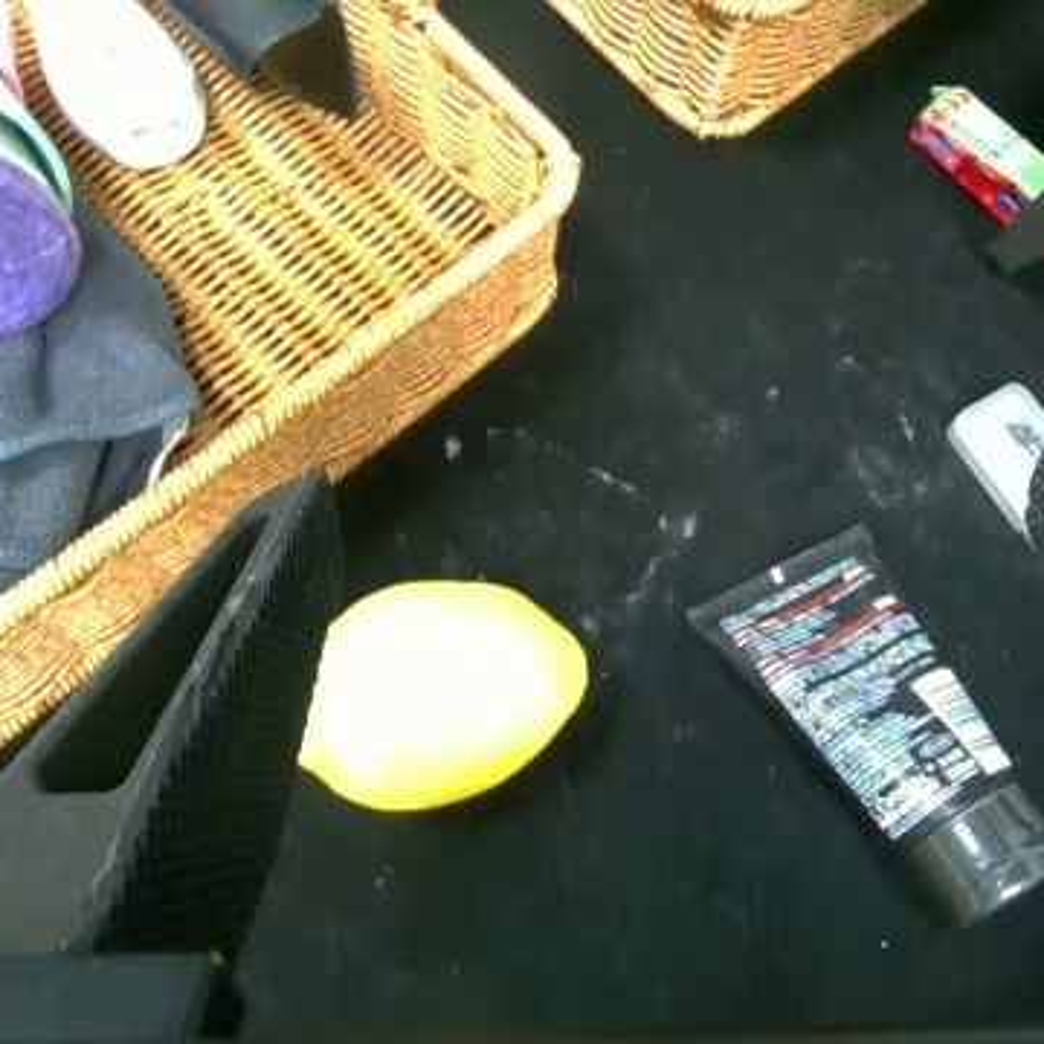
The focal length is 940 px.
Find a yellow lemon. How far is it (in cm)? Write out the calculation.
Pixel: (456, 668)
Endpoints: (422, 807), (474, 584)
Size in pixels = √((474 − 422)² + (807 − 584)²) = 229 px
Real size ≈ 6.4 cm
Depth = focal length × real size / size in pixels = 940 × 6.4 / 229 = 26.3 cm
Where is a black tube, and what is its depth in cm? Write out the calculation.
Pixel: (816, 633)
Endpoints: (773, 568), (990, 911)
Size in pixels = √((990 − 773)² + (911 − 568)²) = 406 px
Real size ≈ 12.8 cm
Depth = focal length × real size / size in pixels = 940 × 12.8 / 406 = 29.6 cm
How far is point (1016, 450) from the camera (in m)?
0.363
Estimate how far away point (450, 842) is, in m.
0.295
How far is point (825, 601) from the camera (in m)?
0.329
